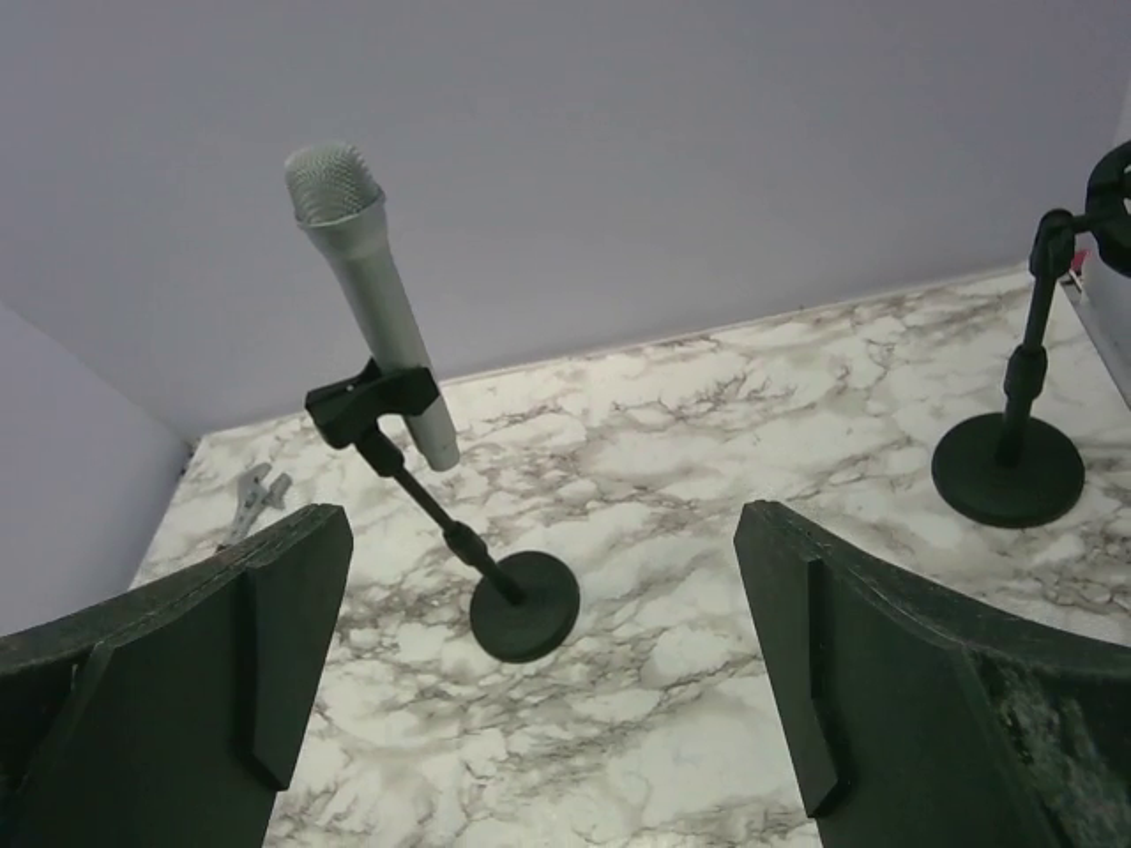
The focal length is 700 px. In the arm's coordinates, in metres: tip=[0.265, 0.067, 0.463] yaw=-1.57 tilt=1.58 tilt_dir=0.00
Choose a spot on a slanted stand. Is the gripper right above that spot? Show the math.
Slanted stand: at (440, 522)
Where the gripper would land: below the image
Gap right in the image ≈ -0.199 m
Gap up in the image ≈ 0.214 m
Image right, in the arm's axes = (cos(yaw), sin(yaw)) = (cos(-1.57), sin(-1.57)) = (0.001, -1.000)
Image up, in the arm's axes = (-sin(yaw), cos(yaw)) = (1.000, 0.001)
Move = gap right × image right + gap up × image up = -0.199 × (0.001, -1.000) + 0.214 × (1.000, 0.001) = (0.214, 0.199) m
Goal = tip + move = (0.265, 0.067) + (0.214, 0.199) = (0.479, 0.266) m
Distance to move = √(0.214² + 0.199²) = 0.292 m
Lined up (within 0.02 m)? 0.292 ≥ 0.02, so no
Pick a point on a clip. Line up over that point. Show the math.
Clip: at (373, 401)
Where the gripper would land: below the image
Gap right in the image ≈ -0.177 m
Gap up in the image ≈ 0.218 m
Image right, in the arm's axes = (cos(yaw), sin(yaw)) = (cos(-1.57), sin(-1.57)) = (0.001, -1.000)
Image up, in the arm's axes = (-sin(yaw), cos(yaw)) = (1.000, 0.001)
Move = gap right × image right + gap up × image up = -0.177 × (0.001, -1.000) + 0.218 × (1.000, 0.001) = (0.218, 0.177) m
Goal = tip + move = (0.265, 0.067) + (0.218, 0.177) = (0.483, 0.244) m
Distance to move = √(0.218² + 0.177²) = 0.281 m
Lined up to begin with (within 0.02 m)? 0.281 ≥ 0.02, so no
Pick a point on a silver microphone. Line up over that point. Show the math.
Silver microphone: at (363, 281)
Where the gripper would land: below the image
Gap right in the image ≈ -0.144 m
Gap up in the image ≈ 0.239 m
Image right, in the arm's axes = (cos(yaw), sin(yaw)) = (cos(-1.57), sin(-1.57)) = (0.001, -1.000)
Image up, in the arm's axes = (-sin(yaw), cos(yaw)) = (1.000, 0.001)
Move = gap right × image right + gap up × image up = -0.144 × (0.001, -1.000) + 0.239 × (1.000, 0.001) = (0.239, 0.144) m
Goal = tip + move = (0.265, 0.067) + (0.239, 0.144) = (0.504, 0.211) m
Distance to move = √(0.239² + 0.144²) = 0.279 m
Lined up to begin with (within 0.02 m)? 0.279 ≥ 0.02, so no
